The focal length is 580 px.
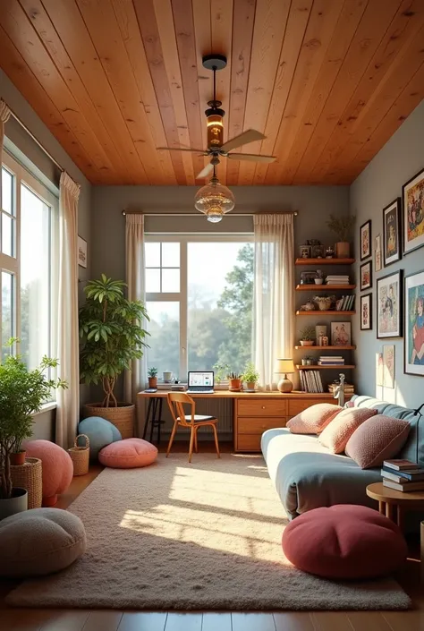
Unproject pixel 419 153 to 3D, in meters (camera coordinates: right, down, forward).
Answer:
(1.58, -1.23, 4.43)

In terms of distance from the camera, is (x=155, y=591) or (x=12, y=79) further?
(x=12, y=79)

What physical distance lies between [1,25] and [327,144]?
10.1 feet

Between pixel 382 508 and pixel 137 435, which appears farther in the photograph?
pixel 137 435

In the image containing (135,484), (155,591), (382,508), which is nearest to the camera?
(155,591)

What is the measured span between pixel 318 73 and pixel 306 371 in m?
3.47

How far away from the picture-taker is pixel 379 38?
348cm

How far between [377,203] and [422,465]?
116 inches

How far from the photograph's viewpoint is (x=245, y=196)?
6910 millimetres

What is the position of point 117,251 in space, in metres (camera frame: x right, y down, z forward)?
(-1.12, -0.76, 6.89)

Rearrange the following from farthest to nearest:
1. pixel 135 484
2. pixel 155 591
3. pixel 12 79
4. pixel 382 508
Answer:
pixel 135 484 > pixel 12 79 > pixel 382 508 > pixel 155 591

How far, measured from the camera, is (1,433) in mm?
3428

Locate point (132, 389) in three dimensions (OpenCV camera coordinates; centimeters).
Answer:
(-91, 85, 667)

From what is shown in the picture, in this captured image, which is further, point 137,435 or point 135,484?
point 137,435

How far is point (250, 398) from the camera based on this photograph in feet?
20.3

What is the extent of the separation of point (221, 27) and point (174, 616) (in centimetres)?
311

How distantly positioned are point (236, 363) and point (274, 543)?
360 cm

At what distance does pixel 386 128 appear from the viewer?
4.95 m

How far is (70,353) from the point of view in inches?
219

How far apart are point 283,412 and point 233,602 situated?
364cm

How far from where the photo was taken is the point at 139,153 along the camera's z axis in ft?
18.6

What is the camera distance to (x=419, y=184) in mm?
4375

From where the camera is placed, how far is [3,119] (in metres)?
3.81
